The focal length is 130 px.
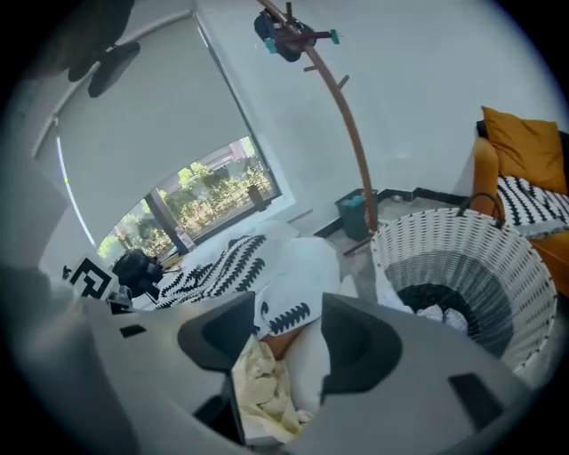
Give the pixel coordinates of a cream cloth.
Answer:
(263, 391)

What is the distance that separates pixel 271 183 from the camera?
40.76 inches

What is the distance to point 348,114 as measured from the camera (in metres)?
0.337

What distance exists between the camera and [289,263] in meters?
0.441

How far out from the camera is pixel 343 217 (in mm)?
840

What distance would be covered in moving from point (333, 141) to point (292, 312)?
0.996m

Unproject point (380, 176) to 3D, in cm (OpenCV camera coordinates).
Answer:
(82.9, -46.2, 102.5)

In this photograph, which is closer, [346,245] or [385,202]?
[346,245]

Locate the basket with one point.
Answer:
(480, 258)

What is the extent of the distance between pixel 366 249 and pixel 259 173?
954 mm

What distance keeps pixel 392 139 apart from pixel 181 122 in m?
1.568

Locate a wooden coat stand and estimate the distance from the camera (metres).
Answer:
[348, 116], 0.343 metres

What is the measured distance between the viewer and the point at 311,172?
0.821m

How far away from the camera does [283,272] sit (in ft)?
1.384

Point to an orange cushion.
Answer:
(524,147)

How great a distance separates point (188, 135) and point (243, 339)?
1085 millimetres

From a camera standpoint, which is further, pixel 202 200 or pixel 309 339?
pixel 202 200

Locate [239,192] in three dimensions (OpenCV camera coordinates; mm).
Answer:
(-388, -283, 1023)

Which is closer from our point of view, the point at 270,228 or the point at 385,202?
the point at 270,228

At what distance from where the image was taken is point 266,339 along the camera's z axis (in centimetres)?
28.2

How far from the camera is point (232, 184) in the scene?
98.3 cm
